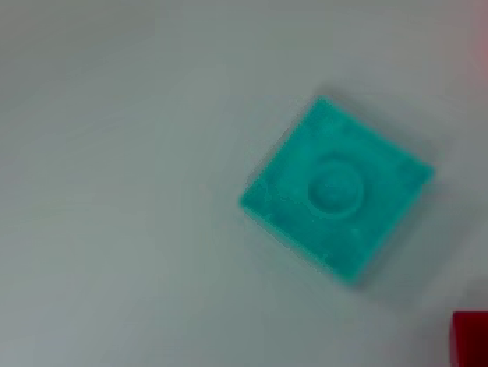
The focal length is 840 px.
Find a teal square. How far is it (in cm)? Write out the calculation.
Position in the image: (339, 184)
Edge pixels: (295, 246), (375, 131)
Apparent size = sqrt((375 - 295)^2 + (246 - 131)^2) = 140 px
True size: about 3.3 cm
Depth = focal length * true size / apparent size = 840 * 3.3 / 140 = 19.8 cm
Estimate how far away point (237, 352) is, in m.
0.202
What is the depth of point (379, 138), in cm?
19.8
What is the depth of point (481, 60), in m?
0.204
